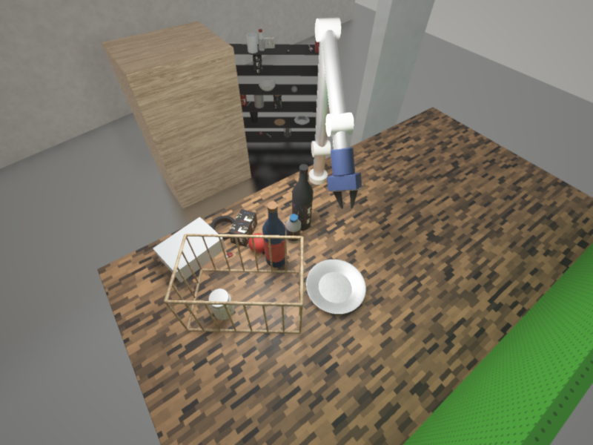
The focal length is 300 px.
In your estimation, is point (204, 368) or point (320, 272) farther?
point (320, 272)

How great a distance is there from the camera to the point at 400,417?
827 mm

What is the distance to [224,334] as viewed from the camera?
0.955m

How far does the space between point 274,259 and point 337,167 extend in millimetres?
383

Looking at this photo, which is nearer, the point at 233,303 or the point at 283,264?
the point at 233,303

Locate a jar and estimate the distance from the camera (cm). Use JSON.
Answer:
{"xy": [220, 308], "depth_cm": 91.7}

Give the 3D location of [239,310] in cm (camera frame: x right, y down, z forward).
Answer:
(-19.0, 29.1, 100.5)

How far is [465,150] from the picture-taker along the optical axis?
1539mm

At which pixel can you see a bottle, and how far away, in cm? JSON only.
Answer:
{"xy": [302, 199], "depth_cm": 106.4}

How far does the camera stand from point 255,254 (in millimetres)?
998

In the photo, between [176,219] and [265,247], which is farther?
[176,219]

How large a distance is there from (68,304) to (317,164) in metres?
1.834

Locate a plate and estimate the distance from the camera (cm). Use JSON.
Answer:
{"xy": [336, 286], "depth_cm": 105.9}

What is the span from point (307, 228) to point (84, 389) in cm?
153.7

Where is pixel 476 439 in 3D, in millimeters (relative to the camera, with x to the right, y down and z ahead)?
(274, 329, 460)

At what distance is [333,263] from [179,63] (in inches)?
56.79

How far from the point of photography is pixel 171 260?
1.035m

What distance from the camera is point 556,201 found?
1.333m

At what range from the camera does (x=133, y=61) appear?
1682 millimetres

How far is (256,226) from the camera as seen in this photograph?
1216mm
